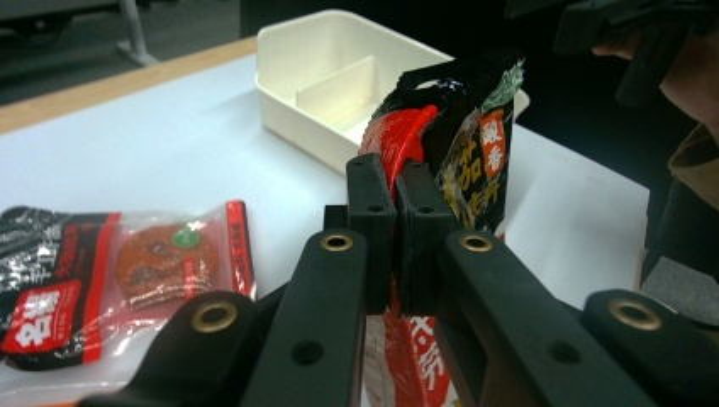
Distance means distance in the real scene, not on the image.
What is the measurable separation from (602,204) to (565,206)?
0.05m

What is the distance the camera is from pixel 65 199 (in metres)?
0.28

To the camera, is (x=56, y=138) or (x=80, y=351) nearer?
(x=80, y=351)

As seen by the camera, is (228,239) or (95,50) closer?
(228,239)

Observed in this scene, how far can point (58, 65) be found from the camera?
149.9 cm

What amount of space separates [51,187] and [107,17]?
2.08 meters

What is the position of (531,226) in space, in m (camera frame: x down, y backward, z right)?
(0.022, -0.353, 0.165)

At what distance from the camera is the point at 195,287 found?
229 millimetres

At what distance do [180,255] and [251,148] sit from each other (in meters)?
0.15

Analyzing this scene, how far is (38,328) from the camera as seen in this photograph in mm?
204

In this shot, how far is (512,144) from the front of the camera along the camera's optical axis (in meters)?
0.45

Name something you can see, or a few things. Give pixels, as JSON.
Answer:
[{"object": "packet", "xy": [462, 144]}]

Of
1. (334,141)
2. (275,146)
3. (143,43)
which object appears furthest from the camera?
(143,43)

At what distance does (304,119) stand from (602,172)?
0.36m

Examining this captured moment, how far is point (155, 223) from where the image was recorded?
267 mm

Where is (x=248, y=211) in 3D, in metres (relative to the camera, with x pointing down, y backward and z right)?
(0.006, -0.305, -0.092)

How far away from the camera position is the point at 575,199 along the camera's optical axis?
393mm

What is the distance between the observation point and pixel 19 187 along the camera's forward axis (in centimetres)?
28.1
